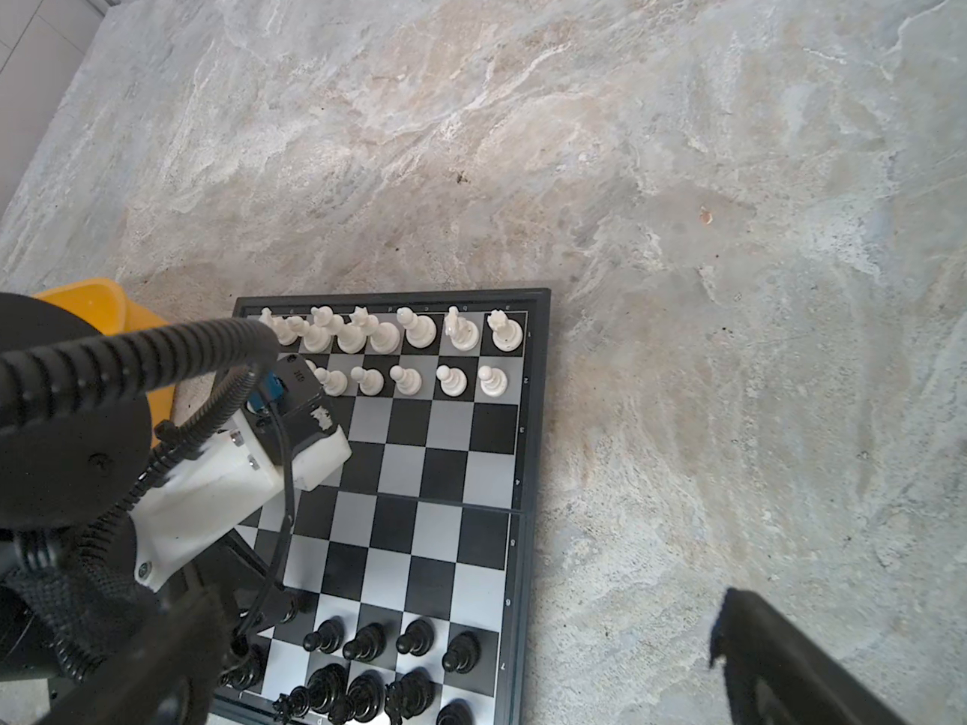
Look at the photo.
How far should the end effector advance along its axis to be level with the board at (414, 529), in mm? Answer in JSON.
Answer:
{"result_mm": 151}
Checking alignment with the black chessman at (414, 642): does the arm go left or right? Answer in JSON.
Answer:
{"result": "left"}
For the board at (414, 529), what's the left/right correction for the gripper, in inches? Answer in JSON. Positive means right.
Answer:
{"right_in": -1.1}
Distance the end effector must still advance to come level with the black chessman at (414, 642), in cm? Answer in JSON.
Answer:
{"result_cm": 10.7}
